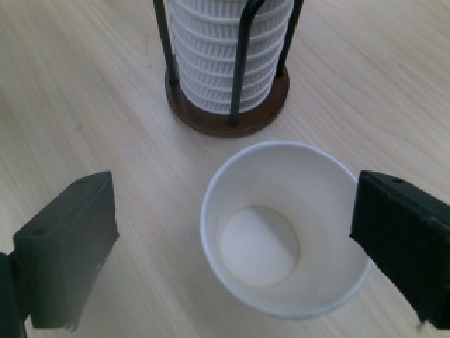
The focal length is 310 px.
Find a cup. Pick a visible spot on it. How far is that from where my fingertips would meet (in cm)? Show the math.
Where the fingertips would meet: pixel (230, 186), depth ~ 11.2 cm
Cup: pixel (288, 264), depth ~ 21.7 cm
Forward = object depth - fingertip depth = 21.7 - 11.2 = 10.5 cm
Right of the fingertips ~ 5.0 cm
Down from the fingertips ~ 6.2 cm
Total distance = sqrt(forward**2 + right**2 + down**2) = sqrt(10.5**2 + 5.0**2 + 6.2**2) = 13.2 cm
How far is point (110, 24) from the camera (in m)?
0.30
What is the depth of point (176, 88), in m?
0.26
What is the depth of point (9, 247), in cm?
22.3
